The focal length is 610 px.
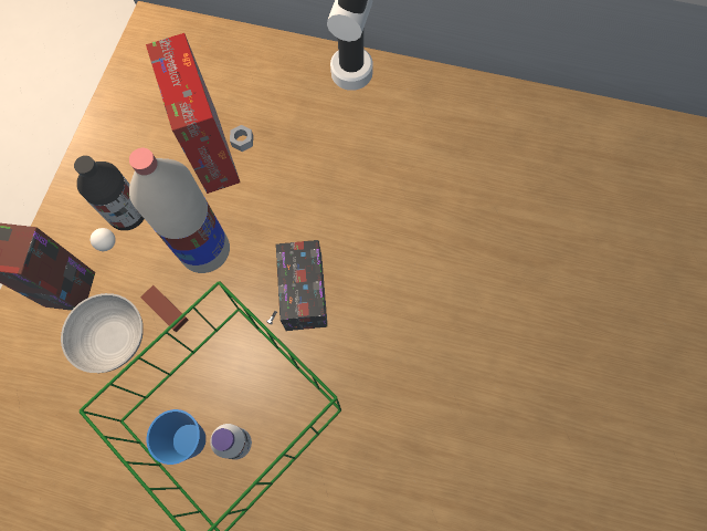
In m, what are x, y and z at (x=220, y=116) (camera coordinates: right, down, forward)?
(-0.248, -0.277, 1.130)

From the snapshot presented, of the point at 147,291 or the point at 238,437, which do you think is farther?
the point at 147,291

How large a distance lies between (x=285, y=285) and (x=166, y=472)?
0.334 metres

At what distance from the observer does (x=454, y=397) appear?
0.949 meters

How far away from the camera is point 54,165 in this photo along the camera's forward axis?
186.3cm

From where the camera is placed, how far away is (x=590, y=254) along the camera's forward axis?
1024 mm

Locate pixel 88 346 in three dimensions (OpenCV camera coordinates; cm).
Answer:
(-42.9, 13.2, 98.1)

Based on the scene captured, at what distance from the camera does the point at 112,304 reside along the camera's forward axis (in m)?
0.989

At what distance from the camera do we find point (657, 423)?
3.053ft

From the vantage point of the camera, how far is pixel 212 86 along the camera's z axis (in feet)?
3.781

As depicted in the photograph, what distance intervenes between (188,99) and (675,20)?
29.65 inches

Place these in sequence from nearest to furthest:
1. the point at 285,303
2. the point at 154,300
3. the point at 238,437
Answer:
the point at 238,437, the point at 285,303, the point at 154,300

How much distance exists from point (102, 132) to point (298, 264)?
0.485m

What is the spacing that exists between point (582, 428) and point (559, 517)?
5.32 inches

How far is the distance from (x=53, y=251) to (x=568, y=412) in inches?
32.14

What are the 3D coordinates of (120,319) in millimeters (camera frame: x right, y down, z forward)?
(-383, 88, 998)

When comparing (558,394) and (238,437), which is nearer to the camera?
(238,437)

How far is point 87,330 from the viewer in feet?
3.239

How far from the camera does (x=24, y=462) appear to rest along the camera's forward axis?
92.9 cm

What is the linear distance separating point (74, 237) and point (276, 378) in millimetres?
439

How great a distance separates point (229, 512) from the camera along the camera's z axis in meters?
0.762

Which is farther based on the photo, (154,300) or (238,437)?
(154,300)

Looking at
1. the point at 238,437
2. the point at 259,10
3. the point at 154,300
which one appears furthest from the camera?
the point at 259,10
